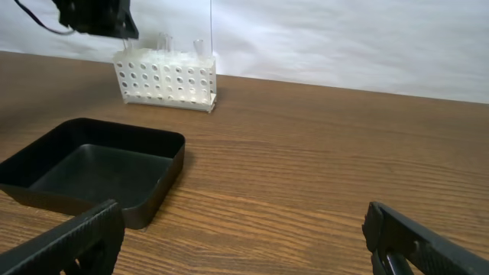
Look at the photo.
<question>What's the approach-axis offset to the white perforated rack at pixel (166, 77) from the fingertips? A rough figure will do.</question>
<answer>35 cm</answer>
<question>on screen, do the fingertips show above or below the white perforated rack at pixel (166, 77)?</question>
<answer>Below</answer>
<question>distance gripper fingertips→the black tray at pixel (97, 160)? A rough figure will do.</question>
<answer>33 cm</answer>
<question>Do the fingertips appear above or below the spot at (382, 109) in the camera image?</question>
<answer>Below</answer>
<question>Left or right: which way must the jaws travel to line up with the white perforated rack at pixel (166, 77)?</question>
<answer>Left</answer>
